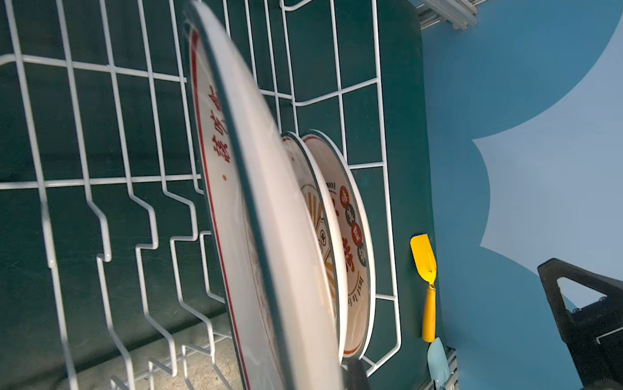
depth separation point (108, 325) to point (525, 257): 31.5cm
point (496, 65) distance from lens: 55.6cm
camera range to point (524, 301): 57.1cm
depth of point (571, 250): 50.8cm
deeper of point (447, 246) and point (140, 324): point (447, 246)
